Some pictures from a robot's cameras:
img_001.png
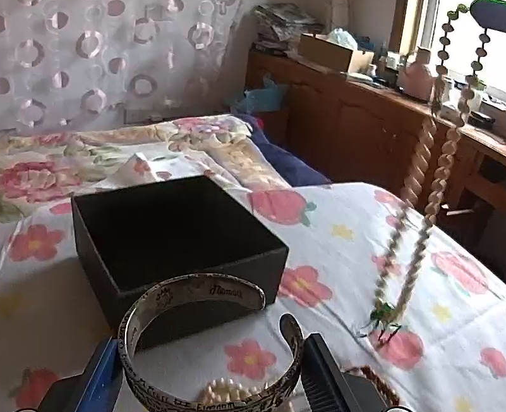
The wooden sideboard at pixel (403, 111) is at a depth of 1.48 m.
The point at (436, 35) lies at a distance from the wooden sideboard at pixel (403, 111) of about 0.75 m.
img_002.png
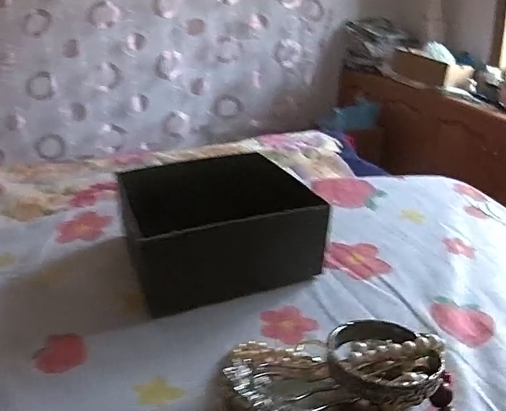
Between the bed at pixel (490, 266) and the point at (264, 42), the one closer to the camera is the bed at pixel (490, 266).
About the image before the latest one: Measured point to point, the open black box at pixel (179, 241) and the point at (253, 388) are 0.16 m apart.
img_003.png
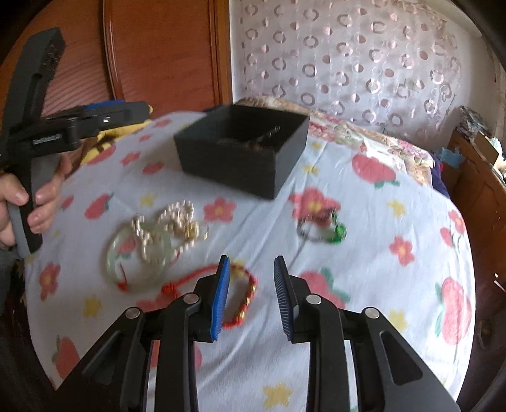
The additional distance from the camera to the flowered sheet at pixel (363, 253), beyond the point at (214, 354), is 0.05 m.
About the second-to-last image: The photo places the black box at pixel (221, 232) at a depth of 0.24 m.
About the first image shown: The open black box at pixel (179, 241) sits 0.35 m from the camera.
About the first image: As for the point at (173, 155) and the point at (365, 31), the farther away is the point at (365, 31).
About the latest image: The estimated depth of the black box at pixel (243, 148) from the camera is 0.17 m.
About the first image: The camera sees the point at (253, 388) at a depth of 0.23 m.
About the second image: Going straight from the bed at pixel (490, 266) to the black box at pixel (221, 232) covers 0.24 m.
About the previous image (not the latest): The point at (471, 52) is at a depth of 1.86 m.
